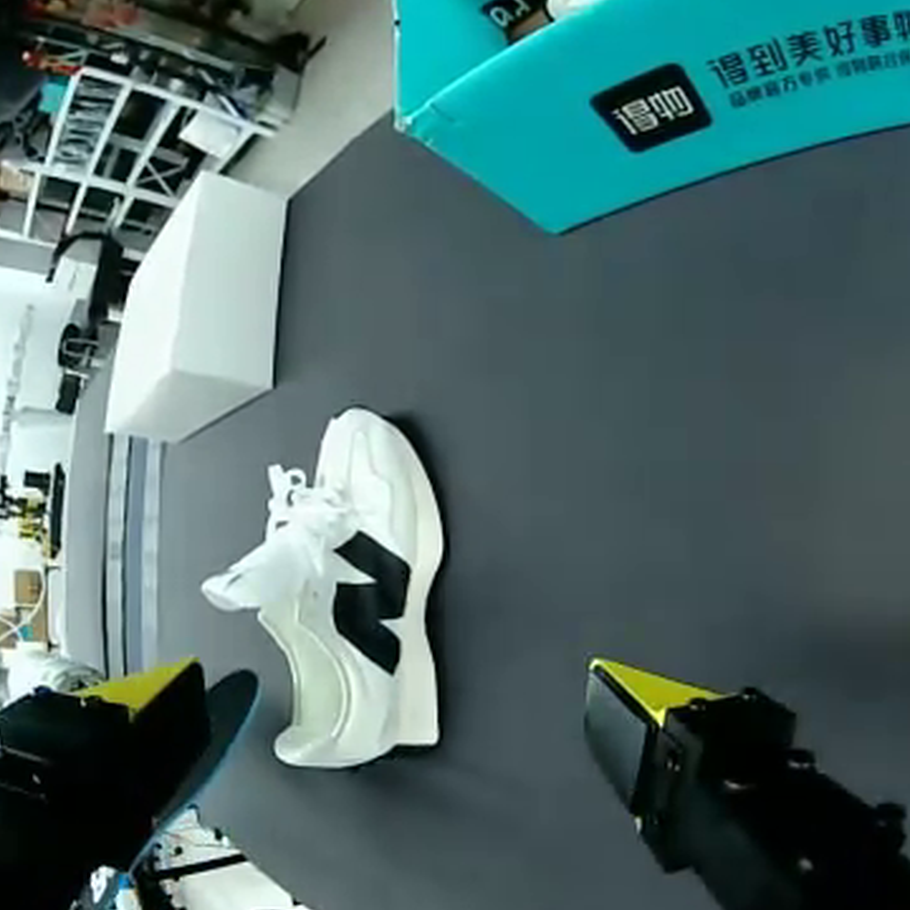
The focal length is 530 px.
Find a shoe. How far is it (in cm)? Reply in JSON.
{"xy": [342, 572], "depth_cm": 38.0}
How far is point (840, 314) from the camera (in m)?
0.204
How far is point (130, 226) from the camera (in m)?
3.931
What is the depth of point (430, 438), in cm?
43.5
